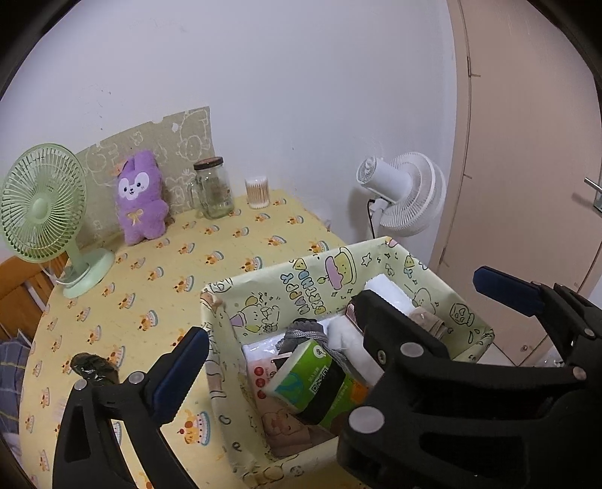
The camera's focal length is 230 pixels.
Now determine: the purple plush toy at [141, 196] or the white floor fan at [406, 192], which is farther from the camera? white floor fan
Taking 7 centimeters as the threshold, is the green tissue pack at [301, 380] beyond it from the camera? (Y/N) Y
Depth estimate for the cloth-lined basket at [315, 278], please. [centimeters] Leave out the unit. 21.8
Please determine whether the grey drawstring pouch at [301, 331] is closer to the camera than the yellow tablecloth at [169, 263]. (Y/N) Y
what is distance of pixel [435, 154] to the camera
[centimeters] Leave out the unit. 87.0
